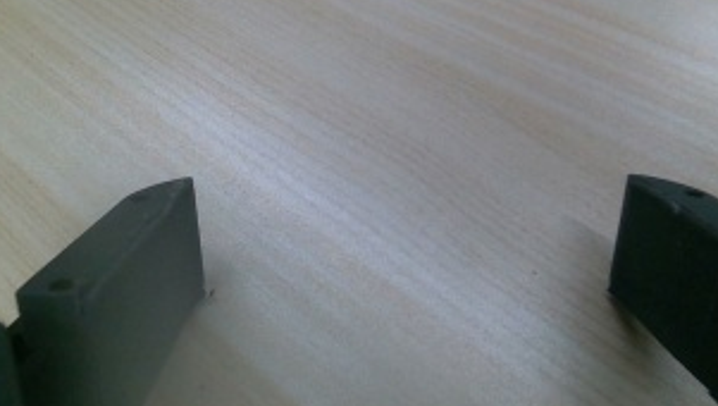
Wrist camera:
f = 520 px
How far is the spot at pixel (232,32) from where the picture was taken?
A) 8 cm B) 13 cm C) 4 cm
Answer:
B
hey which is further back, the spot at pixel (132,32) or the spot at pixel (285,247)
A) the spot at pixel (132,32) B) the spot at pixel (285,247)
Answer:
A
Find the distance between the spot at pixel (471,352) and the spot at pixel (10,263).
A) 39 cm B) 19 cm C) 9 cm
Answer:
C
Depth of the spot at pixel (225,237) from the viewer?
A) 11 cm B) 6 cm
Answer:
A
